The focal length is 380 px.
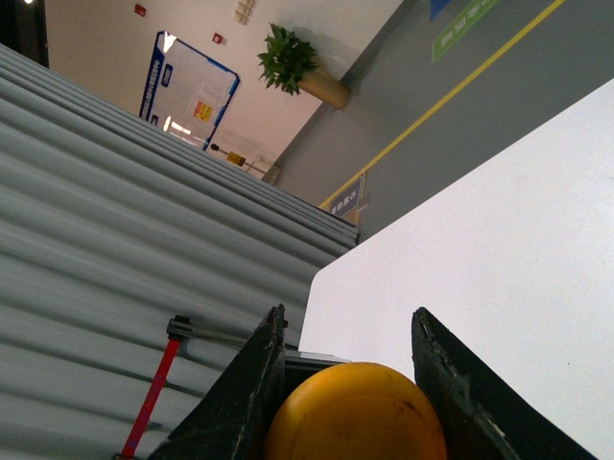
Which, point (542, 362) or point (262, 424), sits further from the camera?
point (542, 362)

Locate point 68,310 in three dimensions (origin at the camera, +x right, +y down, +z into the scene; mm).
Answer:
(-946, 298, 1493)

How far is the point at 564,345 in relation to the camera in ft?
1.088

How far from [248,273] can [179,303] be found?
0.361 m

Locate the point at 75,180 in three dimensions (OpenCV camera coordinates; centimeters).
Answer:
(-102.2, -23.8, 166.2)

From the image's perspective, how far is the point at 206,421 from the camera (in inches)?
2.42

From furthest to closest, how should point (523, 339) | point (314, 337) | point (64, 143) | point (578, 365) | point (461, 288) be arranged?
point (64, 143), point (314, 337), point (461, 288), point (523, 339), point (578, 365)

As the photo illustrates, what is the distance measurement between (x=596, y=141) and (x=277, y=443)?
1.495 feet

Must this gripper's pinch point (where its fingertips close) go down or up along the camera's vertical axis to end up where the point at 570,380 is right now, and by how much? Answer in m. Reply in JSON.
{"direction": "down", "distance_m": 0.100}

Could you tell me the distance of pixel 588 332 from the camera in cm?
31.9

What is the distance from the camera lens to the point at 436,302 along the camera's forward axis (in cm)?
49.9

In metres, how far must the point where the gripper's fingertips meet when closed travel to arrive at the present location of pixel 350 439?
0.034

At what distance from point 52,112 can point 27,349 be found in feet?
3.373

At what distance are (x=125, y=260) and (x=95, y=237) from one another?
0.153m

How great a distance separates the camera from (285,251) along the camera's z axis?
6.778ft

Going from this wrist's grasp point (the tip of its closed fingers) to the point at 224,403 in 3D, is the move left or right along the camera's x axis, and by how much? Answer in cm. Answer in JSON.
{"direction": "left", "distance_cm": 2.2}

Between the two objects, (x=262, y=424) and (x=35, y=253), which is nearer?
(x=262, y=424)

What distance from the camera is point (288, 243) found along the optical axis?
6.756 feet

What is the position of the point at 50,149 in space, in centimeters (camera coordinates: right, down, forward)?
(-111.8, -36.8, 163.9)

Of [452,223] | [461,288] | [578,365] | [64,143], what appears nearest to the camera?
[578,365]

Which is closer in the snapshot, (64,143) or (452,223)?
(452,223)

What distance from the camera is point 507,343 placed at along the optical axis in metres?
0.383

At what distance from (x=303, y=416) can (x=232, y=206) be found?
1.997 meters

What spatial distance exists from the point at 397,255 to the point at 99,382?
139.1 cm

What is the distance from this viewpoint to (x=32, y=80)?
5.715 feet

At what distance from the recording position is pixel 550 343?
344 mm

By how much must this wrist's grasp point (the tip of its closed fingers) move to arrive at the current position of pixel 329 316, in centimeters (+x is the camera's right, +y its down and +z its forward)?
(3.4, 13.9, 64.8)
